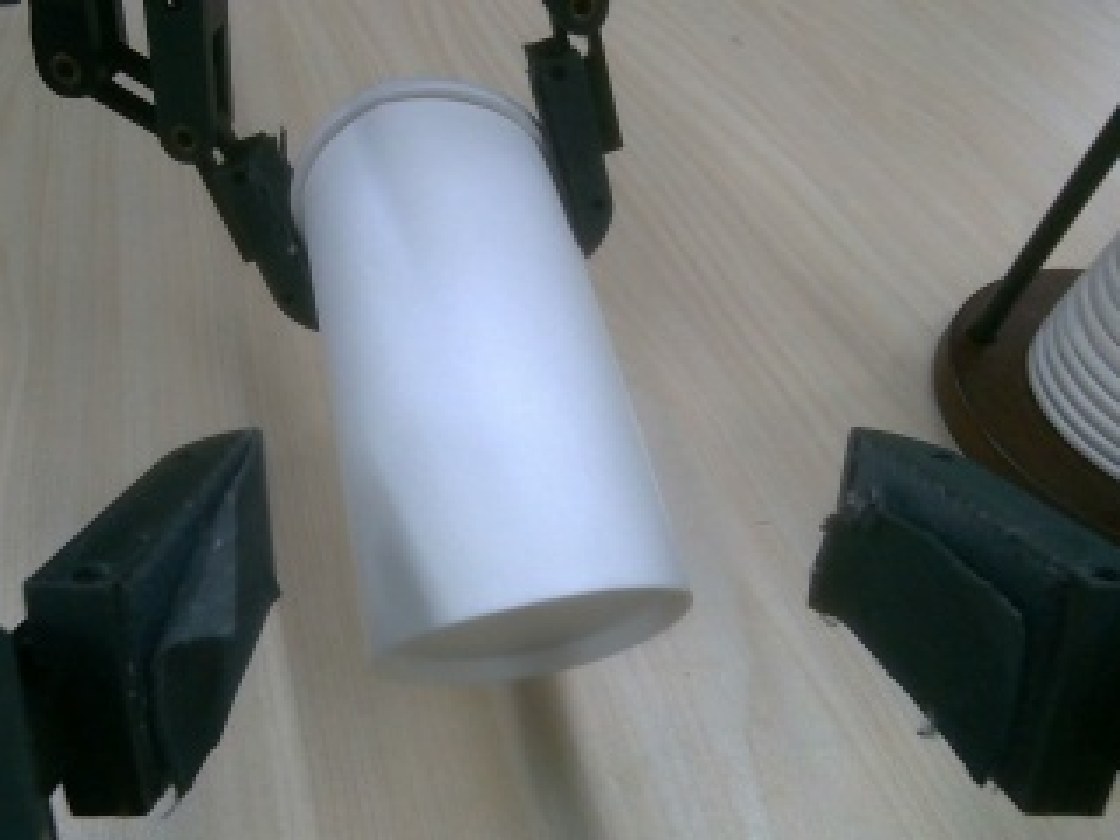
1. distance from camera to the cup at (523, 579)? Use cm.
10.0 cm.
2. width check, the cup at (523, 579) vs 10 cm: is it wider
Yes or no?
No.
